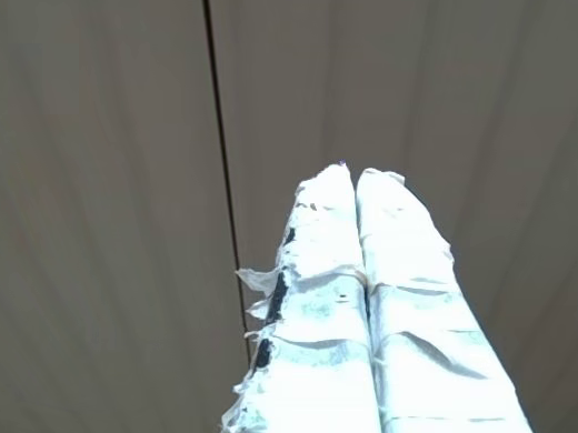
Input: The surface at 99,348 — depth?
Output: 633 millimeters.
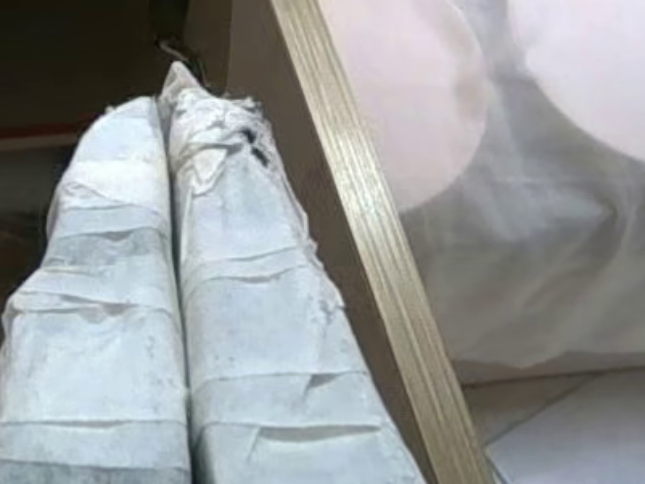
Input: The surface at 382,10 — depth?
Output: 835 millimeters.
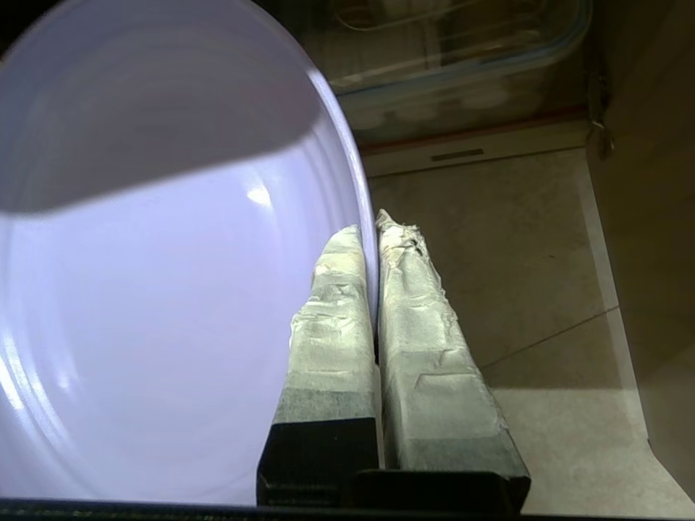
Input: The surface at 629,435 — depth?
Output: 657 millimeters.
